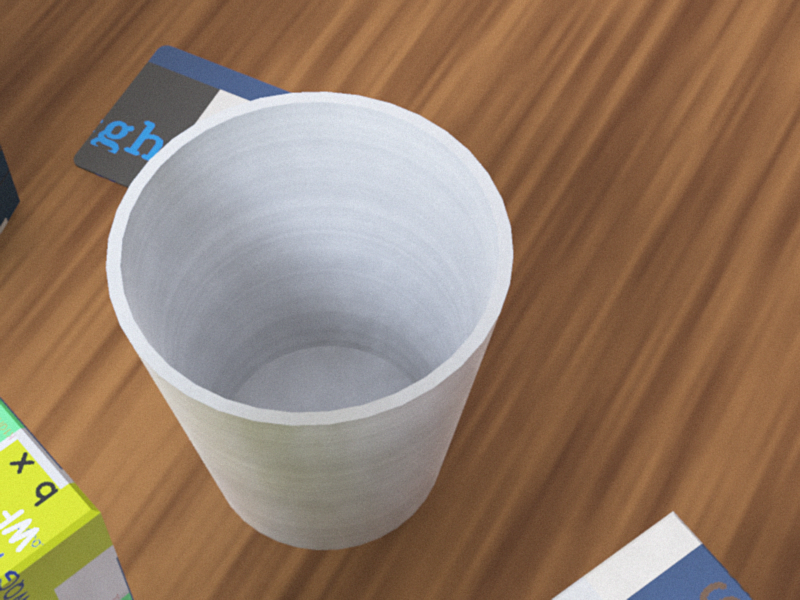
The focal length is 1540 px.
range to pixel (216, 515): 0.403 meters.
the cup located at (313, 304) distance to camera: 0.414 meters.
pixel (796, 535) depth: 0.400 meters.
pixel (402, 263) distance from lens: 0.392 meters.
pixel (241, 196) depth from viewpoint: 0.377 meters.
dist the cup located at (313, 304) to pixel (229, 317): 0.025 meters.
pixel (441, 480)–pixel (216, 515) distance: 0.060 meters.
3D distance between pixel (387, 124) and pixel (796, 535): 0.152 meters.
